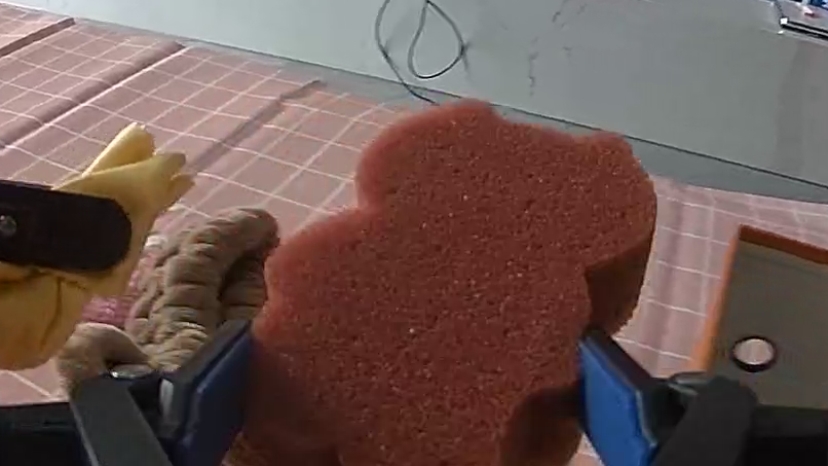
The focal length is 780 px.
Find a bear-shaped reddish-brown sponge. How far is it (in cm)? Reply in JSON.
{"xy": [413, 371], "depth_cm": 13.2}
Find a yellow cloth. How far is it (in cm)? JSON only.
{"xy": [7, 329], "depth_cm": 16.1}
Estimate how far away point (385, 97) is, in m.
1.676
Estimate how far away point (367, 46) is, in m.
1.722
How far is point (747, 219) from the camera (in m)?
0.546
